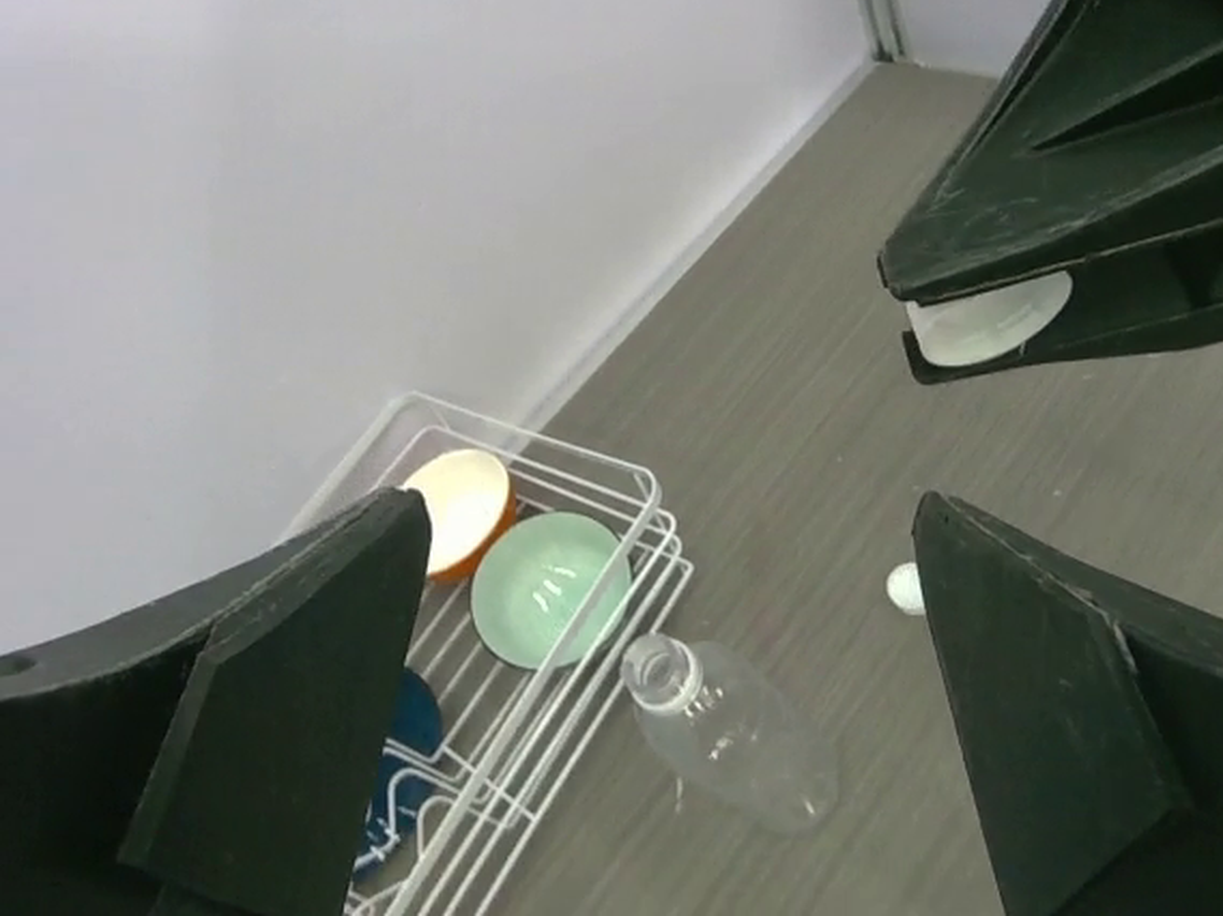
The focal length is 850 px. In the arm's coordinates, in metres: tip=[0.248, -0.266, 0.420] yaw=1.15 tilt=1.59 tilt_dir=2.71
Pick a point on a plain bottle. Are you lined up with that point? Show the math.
Plain bottle: pixel (727, 730)
Going straight down, the gripper lands at: (988, 913)
Gap right in the picture: about -0.079 m
Gap up in the picture: about 0.054 m
Picture right, in the arm's axes = (cos(yaw), sin(yaw)) = (cos(1.15), sin(1.15)) = (0.408, 0.913)
Picture up, in the arm's axes = (-sin(yaw), cos(yaw)) = (-0.913, 0.408)
Move = gap right * picture right + gap up * picture up = -0.079 * (0.408, 0.913) + 0.054 * (-0.913, 0.408) = (-0.082, -0.050) m
Target = tip + move = (0.248, -0.266) + (-0.082, -0.050) = (0.166, -0.316) m
Distance to move = sqrt((-0.082)^2 + (-0.050)^2) = 0.096 m
Lined up (within 0.02 m)? 0.096 >= 0.02, so no
